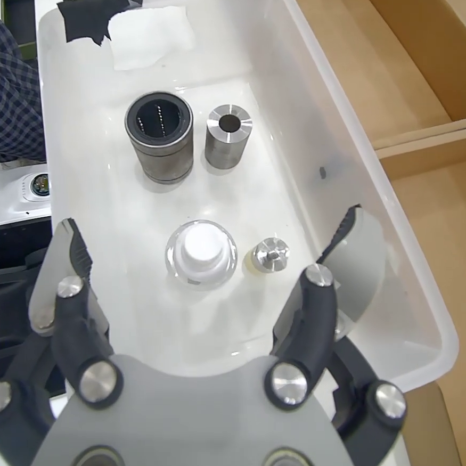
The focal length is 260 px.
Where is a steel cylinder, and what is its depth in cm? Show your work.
Location: (229, 136)
Edge pixels: (206, 129), (245, 144)
Apparent size = √((245 − 206)² + (144 − 129)²) = 42 px
Real size ≈ 3.5 cm
Depth = focal length × real size / apparent size = 260 × 3.5 / 42 = 21.7 cm
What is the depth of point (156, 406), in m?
0.05
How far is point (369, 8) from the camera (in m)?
0.33
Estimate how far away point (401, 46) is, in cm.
30.6
